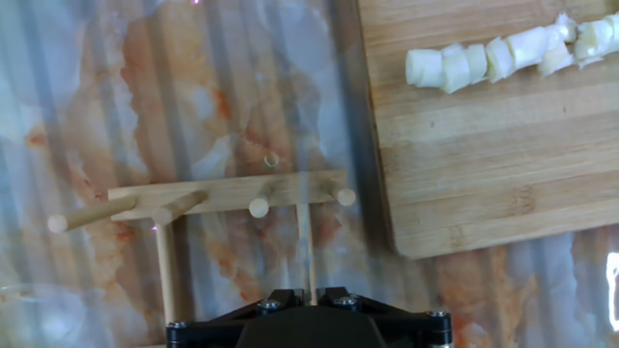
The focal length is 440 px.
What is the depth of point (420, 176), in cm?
29.7
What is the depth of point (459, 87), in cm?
27.9
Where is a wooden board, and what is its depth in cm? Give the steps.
Position in the image: (297, 188)
Opposite edges: (227, 179), (229, 210)
Size in pixels = √((229 - 227)² + (210 - 179)²) = 31 px
Real size ≈ 2.1 cm
Distance from the camera = focal length × real size / size in pixels = 440 × 2.1 / 31 = 29.8 cm
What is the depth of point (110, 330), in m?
0.311
